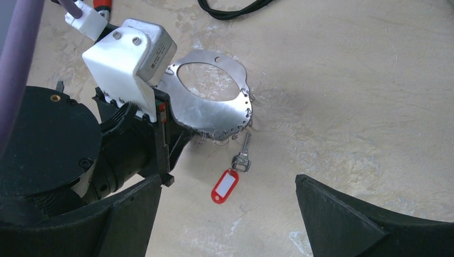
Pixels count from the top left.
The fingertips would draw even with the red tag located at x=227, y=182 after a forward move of 3 inches.
